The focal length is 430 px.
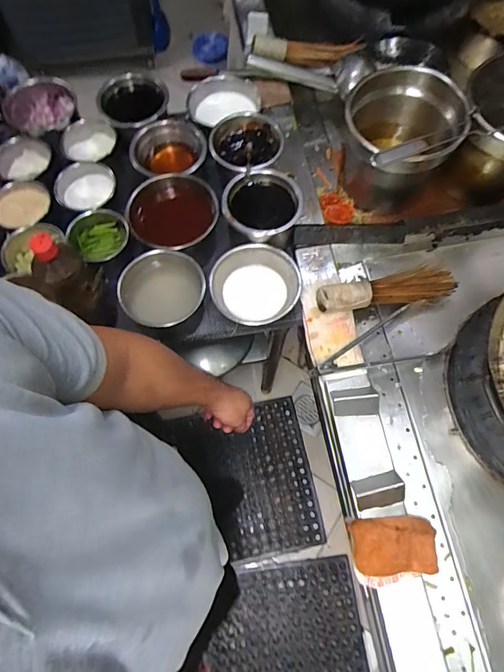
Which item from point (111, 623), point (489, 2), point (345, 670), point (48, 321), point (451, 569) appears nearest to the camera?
point (111, 623)

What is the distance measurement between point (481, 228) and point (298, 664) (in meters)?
1.345

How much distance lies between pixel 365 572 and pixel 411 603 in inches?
4.61

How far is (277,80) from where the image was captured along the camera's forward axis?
1.071 metres

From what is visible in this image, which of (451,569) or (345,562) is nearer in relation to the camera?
(451,569)

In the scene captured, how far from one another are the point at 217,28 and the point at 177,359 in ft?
7.012

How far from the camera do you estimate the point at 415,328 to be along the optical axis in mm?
896

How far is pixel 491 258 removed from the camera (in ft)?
3.161

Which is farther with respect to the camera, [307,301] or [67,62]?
[67,62]

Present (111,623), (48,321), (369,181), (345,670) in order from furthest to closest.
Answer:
(345,670), (369,181), (48,321), (111,623)

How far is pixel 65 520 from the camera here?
25.5cm

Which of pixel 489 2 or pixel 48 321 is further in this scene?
pixel 489 2

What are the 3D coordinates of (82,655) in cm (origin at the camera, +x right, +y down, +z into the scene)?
(-10.3, 19.5, 26.0)

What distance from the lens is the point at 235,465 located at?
4.910 feet

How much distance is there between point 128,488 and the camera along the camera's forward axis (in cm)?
33.1

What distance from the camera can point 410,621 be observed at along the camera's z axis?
71.0 cm

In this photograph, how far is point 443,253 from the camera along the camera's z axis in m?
0.959

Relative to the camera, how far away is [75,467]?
0.860 feet

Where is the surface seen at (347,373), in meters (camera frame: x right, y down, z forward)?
(0.183, 0.073, 0.818)

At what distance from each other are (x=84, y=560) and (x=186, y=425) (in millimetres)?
1279

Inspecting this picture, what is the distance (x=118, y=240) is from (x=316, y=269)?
0.426 meters

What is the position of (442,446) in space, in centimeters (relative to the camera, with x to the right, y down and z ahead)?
(36.3, 21.1, 81.2)

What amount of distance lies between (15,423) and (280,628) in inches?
55.64
